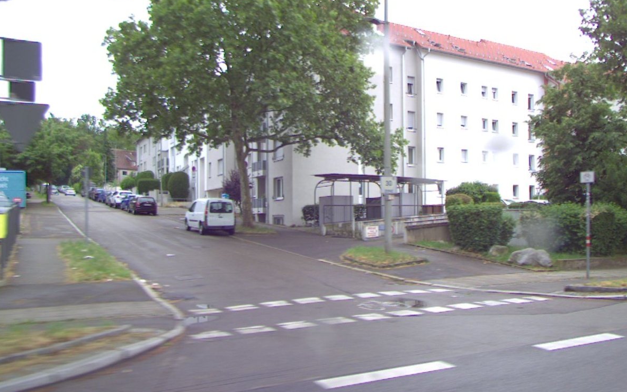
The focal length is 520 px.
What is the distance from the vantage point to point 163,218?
34374 mm

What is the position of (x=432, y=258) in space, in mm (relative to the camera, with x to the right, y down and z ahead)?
(3971, 1993, 17112)

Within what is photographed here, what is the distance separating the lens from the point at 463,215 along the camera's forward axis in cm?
1923

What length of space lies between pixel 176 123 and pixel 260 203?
13.9m

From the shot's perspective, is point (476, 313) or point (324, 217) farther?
point (324, 217)

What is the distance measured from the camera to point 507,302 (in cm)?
951

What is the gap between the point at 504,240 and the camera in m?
20.3

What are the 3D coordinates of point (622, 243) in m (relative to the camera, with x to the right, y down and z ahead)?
(11.82, 1.73, 19.46)

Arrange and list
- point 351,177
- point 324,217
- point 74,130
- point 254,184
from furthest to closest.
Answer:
point 74,130, point 254,184, point 351,177, point 324,217

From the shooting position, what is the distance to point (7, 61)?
26.7ft

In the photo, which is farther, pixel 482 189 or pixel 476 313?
pixel 482 189

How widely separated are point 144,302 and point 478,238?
12.7 m

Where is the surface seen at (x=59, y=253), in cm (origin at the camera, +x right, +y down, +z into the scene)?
(-775, 170, 1619)

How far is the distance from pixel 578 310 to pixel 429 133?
111 ft

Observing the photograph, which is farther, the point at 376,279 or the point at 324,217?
the point at 324,217

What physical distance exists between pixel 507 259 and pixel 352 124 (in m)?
11.3

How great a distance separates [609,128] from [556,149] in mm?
3247

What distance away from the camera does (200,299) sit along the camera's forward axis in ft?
35.0

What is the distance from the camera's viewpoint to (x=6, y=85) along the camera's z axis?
8119mm

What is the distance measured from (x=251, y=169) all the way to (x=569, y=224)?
83.7ft

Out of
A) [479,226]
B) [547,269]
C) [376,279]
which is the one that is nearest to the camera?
[376,279]

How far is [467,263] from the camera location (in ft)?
53.4

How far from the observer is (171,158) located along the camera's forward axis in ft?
212
